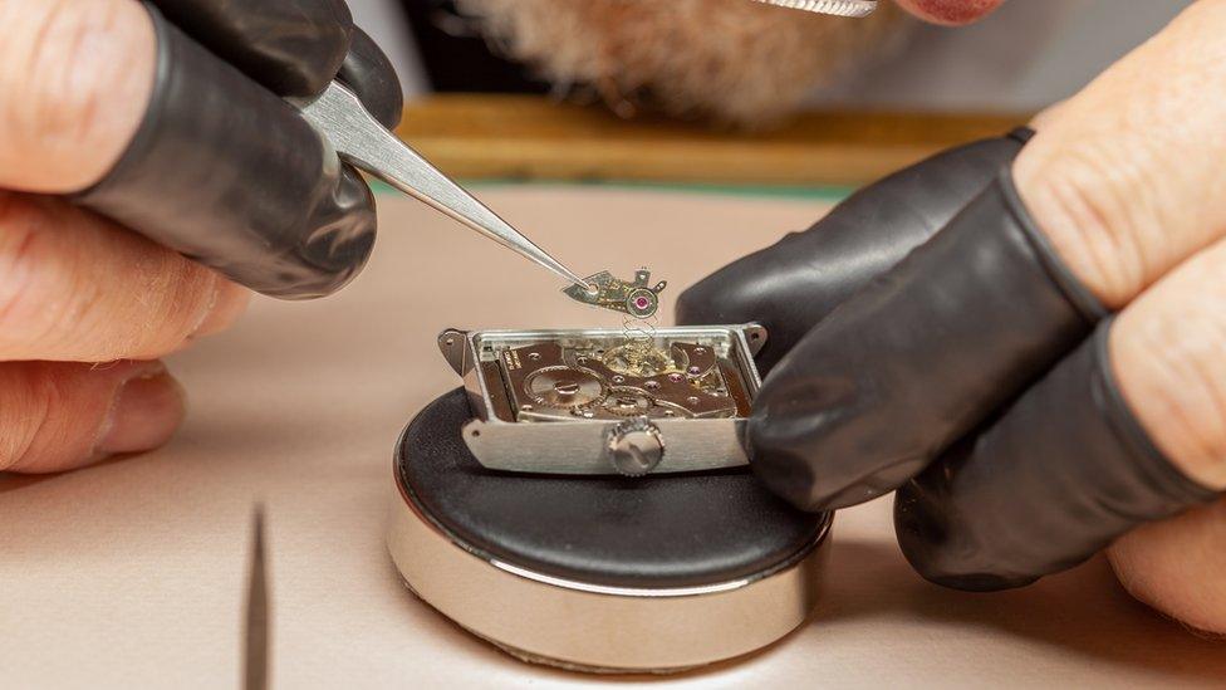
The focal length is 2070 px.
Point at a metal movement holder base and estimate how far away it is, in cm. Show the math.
Location: (591, 603)
Edges: (395, 562), (798, 626)
Apparent size = sqrt((798 - 395)^2 + (626 - 562)^2) = 408 px
Actual size: about 4.6 cm
Distance from the camera = focal length * actual size / apparent size = 2070 * 4.6 / 408 = 23.3 cm
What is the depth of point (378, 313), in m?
0.33
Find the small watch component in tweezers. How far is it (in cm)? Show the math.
Location: (621, 293)
Edges: (562, 290), (658, 295)
Apparent size = sqrt((658 - 562)^2 + (295 - 290)^2) = 96 px
Actual size: about 1.3 cm
Distance from the camera = focal length * actual size / apparent size = 2070 * 1.3 / 96 = 28.0 cm
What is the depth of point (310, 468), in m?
0.28
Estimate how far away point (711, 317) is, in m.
0.28
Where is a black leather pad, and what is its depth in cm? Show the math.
Location: (599, 513)
Edges: (400, 475), (803, 551)
Apparent size = sqrt((803 - 400)^2 + (551 - 475)^2) = 410 px
Actual size: about 4.8 cm
Distance from the camera = focal length * actual size / apparent size = 2070 * 4.8 / 410 = 24.2 cm
